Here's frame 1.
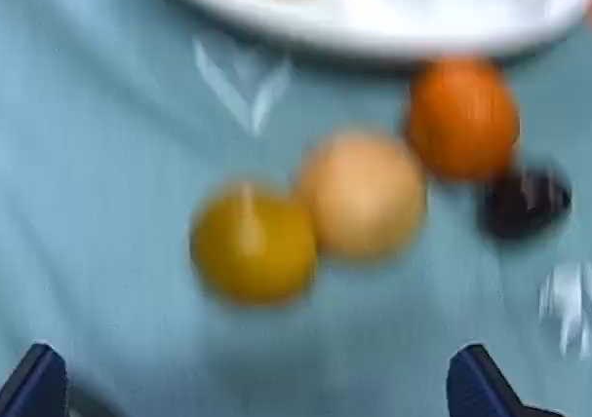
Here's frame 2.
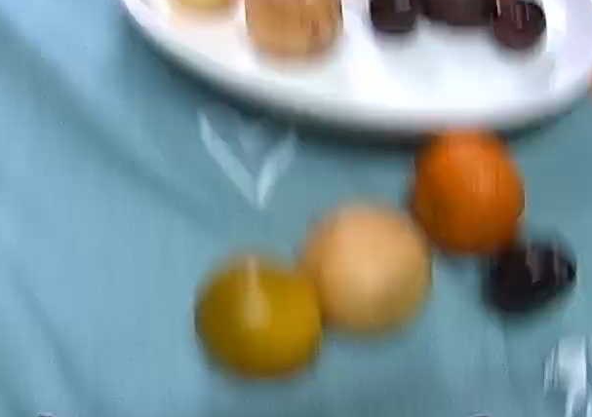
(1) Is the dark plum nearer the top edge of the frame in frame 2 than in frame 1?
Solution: No.
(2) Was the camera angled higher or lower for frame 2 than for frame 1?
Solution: Higher.
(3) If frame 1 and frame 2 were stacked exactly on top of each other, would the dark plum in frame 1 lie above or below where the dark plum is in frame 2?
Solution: Above.
